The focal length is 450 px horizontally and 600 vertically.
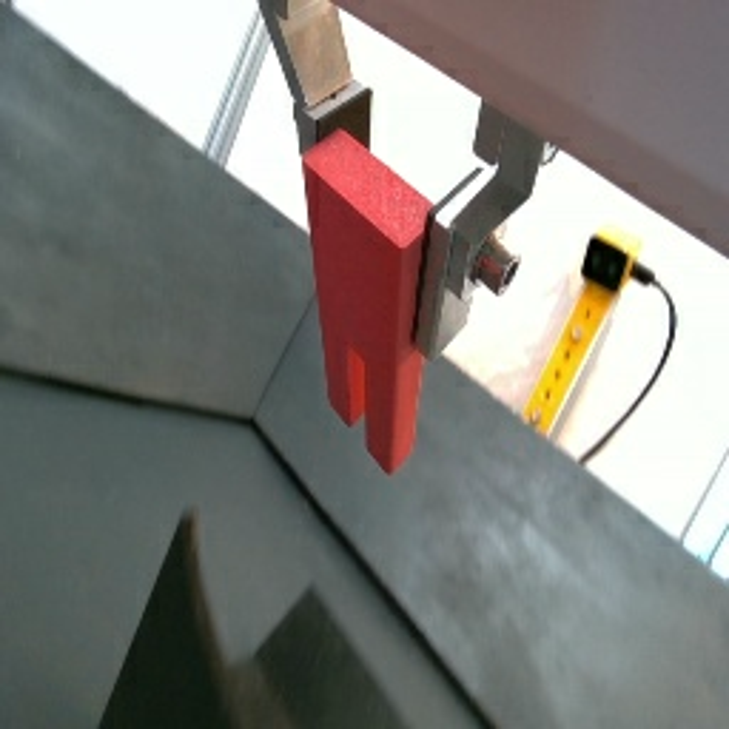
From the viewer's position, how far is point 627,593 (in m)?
0.344

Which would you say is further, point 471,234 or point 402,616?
point 402,616

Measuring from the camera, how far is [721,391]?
44.0 centimetres

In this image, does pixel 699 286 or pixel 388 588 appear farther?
pixel 699 286

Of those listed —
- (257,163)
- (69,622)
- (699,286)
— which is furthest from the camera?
(257,163)

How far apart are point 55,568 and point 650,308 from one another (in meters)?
0.560

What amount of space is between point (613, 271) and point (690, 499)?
18.6cm

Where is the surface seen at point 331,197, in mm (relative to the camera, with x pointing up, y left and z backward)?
(34, 7, -120)

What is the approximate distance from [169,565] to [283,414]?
30.9cm

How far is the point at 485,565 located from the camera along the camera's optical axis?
0.361 m

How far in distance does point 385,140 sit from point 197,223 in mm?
373

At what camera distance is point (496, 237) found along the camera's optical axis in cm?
10.7

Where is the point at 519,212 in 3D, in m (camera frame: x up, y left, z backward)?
(0.147, -0.207, -0.560)

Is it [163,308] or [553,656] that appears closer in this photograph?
[553,656]

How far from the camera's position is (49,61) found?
0.344 m

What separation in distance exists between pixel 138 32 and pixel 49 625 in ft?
2.945

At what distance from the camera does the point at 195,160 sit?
45.0 centimetres

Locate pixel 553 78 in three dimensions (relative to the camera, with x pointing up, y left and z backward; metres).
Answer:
(0.032, -0.029, -0.065)

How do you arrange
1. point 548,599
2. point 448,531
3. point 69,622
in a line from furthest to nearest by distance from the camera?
point 448,531, point 548,599, point 69,622

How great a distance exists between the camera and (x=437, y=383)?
18.90 inches

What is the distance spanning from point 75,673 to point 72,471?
0.113 m

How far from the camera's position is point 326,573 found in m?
0.342

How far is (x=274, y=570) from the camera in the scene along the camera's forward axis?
30.6 centimetres
